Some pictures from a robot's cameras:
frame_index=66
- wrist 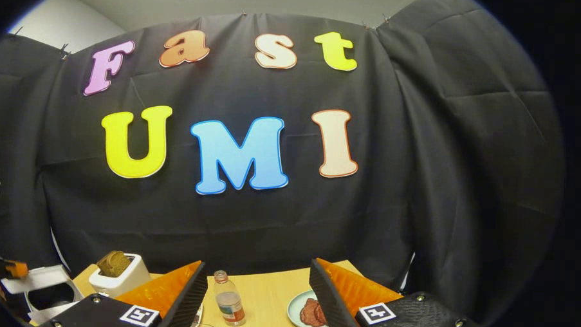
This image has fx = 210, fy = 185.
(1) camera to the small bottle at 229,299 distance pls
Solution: about 373 millimeters
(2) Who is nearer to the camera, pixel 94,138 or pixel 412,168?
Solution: pixel 94,138
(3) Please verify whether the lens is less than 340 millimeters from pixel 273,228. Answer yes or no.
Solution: no
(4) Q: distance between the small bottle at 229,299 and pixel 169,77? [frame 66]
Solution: about 942 millimeters
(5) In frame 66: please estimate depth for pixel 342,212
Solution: about 834 millimeters
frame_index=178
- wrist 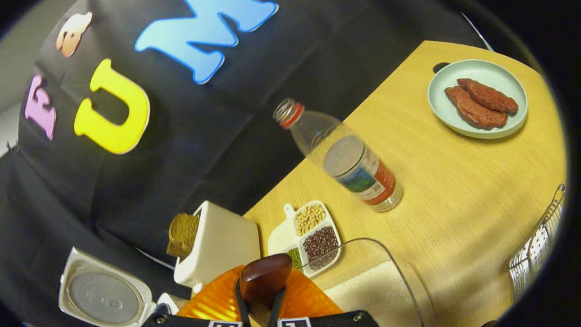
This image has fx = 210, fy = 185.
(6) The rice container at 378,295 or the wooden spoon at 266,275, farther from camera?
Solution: the rice container
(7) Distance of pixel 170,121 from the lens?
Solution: about 544 millimeters
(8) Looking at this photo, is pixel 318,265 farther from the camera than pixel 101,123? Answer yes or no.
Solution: no
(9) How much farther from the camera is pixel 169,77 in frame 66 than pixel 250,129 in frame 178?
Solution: 127 millimeters
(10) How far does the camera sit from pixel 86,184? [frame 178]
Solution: about 504 millimeters
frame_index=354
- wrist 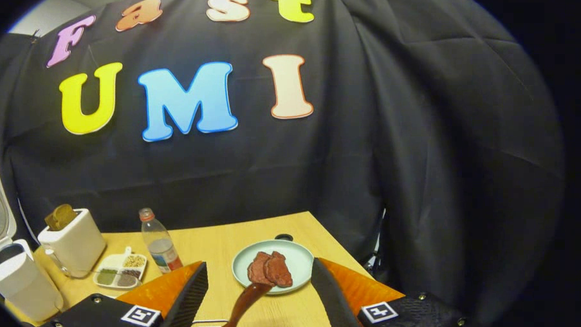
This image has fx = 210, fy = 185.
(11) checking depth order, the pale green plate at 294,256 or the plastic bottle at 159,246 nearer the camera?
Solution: the plastic bottle
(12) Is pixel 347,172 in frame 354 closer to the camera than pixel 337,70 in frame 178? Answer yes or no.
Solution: no
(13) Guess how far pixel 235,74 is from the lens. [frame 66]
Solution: about 782 millimeters
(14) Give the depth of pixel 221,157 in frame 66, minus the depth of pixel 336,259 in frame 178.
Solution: 459 millimeters
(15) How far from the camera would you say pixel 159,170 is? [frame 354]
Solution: about 647 millimeters
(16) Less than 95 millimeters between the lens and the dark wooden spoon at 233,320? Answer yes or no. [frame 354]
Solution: no
